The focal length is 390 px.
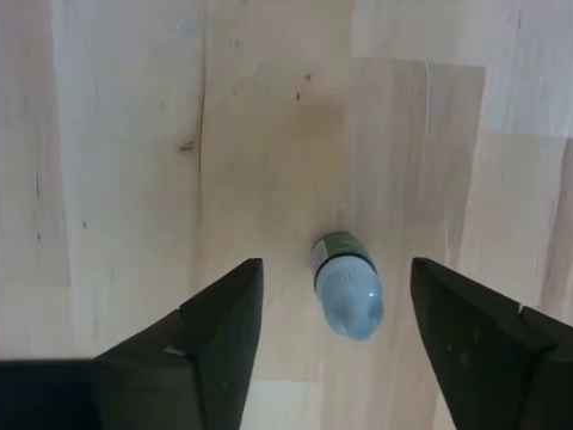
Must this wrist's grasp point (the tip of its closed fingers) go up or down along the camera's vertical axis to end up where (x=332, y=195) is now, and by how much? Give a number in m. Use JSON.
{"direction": "up", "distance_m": 0.024}

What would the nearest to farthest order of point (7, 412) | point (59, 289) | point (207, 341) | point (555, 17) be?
point (7, 412)
point (207, 341)
point (555, 17)
point (59, 289)

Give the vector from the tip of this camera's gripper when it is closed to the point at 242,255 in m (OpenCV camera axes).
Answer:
(-0.031, -0.004, 0.025)

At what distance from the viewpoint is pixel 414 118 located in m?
0.122

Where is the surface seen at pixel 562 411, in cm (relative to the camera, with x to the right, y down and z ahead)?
(3.8, 2.7, 5.1)

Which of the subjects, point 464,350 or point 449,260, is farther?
point 449,260

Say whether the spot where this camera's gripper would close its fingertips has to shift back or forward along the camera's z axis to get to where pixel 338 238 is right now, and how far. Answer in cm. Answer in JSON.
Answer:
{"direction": "forward", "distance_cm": 1.9}

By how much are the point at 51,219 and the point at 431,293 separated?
0.121m

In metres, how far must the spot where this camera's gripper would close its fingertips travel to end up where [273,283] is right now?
0.035

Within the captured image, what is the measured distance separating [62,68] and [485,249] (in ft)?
0.488

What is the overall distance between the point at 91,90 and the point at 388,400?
5.87 inches

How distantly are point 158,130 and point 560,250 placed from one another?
142mm

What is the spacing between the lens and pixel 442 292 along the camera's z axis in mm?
83

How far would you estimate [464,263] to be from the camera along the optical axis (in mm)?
132

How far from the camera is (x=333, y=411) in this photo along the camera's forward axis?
0.482ft

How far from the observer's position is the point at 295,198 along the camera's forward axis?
12.9cm

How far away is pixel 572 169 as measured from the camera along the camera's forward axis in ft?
0.405

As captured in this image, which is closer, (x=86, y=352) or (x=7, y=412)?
(x=7, y=412)

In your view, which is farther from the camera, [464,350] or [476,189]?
[476,189]

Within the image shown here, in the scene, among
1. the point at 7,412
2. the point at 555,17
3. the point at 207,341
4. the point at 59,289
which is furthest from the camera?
the point at 59,289

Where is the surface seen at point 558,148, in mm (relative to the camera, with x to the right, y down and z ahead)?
(90, -22, 122)

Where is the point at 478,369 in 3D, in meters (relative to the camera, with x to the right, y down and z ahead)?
(0.036, 0.029, 0.071)

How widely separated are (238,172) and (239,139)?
0.011 metres

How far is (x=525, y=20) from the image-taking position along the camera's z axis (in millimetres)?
114

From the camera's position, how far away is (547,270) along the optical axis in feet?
0.432

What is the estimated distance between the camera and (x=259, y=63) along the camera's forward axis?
0.119 m

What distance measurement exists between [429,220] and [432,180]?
0.044 ft
